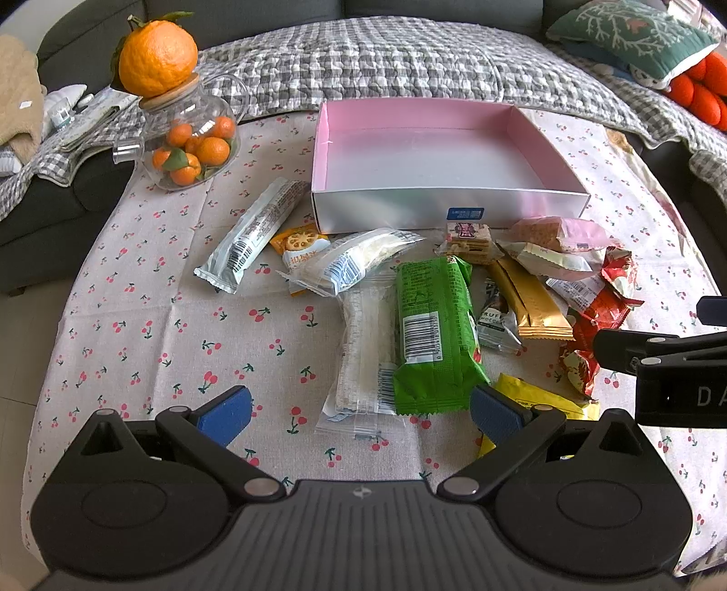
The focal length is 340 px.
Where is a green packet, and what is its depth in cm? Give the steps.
Pixel: (432, 332)
Opposite edges: (399, 340), (476, 329)
Size in the image = √((476 - 399)² + (340 - 329)²) = 78 px
Actual size ≈ 4.5 cm
Distance from the camera = focal length × actual size / size in the image = 340 × 4.5 / 78 = 19.6 cm
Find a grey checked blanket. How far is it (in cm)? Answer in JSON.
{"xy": [386, 64], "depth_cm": 39.1}
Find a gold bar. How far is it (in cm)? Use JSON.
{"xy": [532, 300], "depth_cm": 19.8}
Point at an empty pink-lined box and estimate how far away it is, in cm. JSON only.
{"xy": [450, 207], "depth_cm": 26.1}
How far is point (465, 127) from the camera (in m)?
0.380
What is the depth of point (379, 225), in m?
0.278
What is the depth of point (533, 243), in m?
0.211
